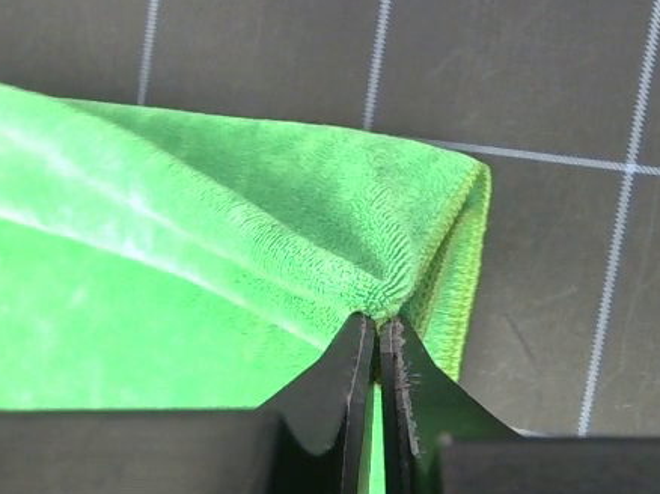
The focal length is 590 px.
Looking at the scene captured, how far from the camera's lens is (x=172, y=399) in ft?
0.865

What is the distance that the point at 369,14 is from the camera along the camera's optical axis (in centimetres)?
24.5

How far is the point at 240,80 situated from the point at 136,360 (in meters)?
0.132

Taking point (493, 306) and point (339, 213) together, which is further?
point (493, 306)

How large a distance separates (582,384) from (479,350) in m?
0.041

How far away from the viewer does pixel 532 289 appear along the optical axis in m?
0.224

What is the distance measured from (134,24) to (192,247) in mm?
152

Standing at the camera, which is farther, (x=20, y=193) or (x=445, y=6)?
(x=445, y=6)

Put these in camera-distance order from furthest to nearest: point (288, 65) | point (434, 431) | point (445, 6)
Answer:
point (288, 65) → point (445, 6) → point (434, 431)

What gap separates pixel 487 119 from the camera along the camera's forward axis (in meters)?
0.229

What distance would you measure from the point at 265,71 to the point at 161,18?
0.058 metres

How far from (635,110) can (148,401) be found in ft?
0.772

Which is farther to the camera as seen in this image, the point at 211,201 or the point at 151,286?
the point at 151,286

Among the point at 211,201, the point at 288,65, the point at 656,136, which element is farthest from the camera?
the point at 288,65

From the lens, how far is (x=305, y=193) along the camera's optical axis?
7.65 inches

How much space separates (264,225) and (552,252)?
11.6 cm

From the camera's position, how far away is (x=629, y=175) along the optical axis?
0.694ft

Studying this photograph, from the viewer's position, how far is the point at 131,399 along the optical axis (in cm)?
27.2

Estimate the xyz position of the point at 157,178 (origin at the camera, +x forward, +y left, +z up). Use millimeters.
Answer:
(187, 52, 21)

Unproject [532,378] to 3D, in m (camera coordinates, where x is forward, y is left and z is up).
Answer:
(0.224, -0.079, -0.052)

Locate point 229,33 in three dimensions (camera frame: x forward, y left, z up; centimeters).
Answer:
(26.6, 4.4, 9.4)

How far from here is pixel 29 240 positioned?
29.3 centimetres

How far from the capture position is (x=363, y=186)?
184mm
